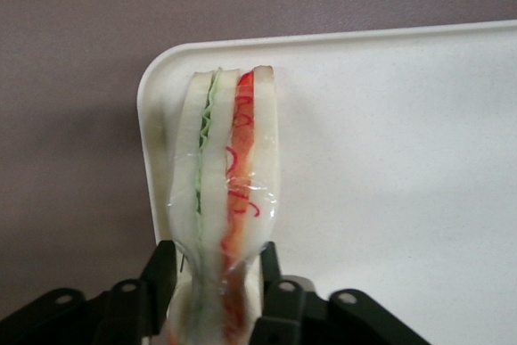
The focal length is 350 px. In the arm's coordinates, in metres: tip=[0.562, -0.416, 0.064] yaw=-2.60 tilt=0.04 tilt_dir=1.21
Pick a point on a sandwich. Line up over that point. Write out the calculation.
Sandwich: pixel (224, 186)
Where the gripper would land: (218, 257)
Gap right in the image ~ 0.004 m
Gap up in the image ~ 0.040 m
Image right, in the arm's axes = (cos(yaw), sin(yaw)) = (cos(-2.60), sin(-2.60)) = (-0.857, -0.516)
Image up, in the arm's axes = (-sin(yaw), cos(yaw)) = (0.516, -0.857)
Move = gap right * image right + gap up * image up = 0.004 * (-0.857, -0.516) + 0.040 * (0.516, -0.857) = (0.017, -0.036) m
Goal = tip + move = (0.562, -0.416) + (0.017, -0.036) = (0.579, -0.452) m
Length of the move = sqrt(0.017**2 + (-0.036)**2) = 0.040 m
Lined up before moving (within 0.02 m)? 0.040 >= 0.02, so no
